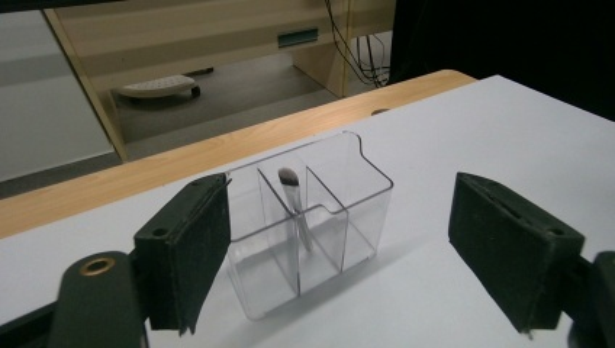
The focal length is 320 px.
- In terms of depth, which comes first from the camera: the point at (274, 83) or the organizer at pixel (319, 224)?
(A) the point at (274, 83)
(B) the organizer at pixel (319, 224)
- (B)
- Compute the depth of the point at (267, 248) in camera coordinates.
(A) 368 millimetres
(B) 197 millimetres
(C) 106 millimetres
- (B)
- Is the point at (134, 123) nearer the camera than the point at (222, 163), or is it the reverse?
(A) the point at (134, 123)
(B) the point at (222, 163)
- (B)
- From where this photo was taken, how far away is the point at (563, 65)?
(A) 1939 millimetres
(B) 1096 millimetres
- (B)
